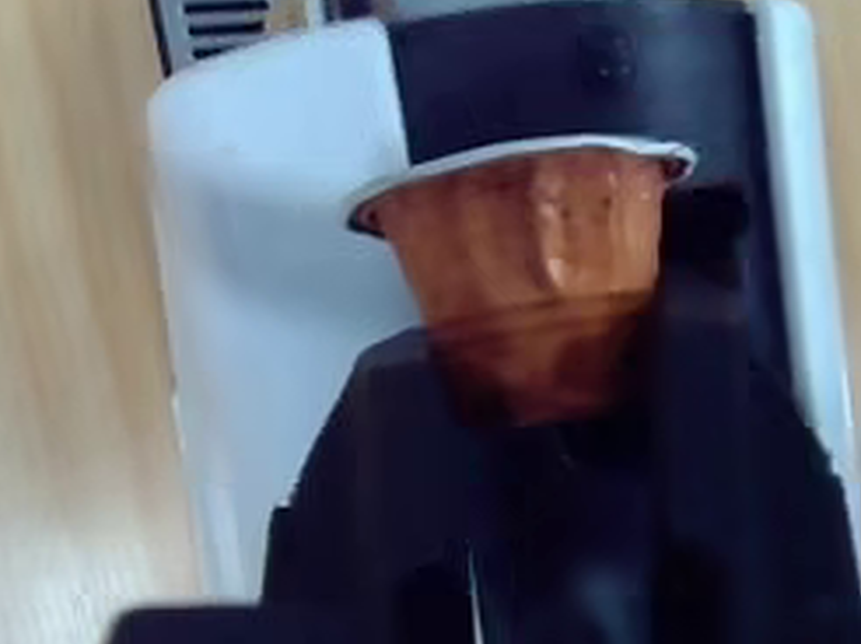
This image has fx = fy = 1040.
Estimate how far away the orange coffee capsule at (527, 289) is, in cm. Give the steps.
Physical size ≈ 2.8 cm
Opposite edges: (518, 150), (537, 422)
Size in the image = sqrt((537 - 518)^2 + (422 - 150)^2) = 273 px
Distance from the camera = focal length * physical size / size in the image = 1040 * 2.8 / 273 = 10.7 cm
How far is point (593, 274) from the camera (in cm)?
10.6
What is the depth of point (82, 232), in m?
0.30
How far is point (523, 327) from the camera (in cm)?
10.5
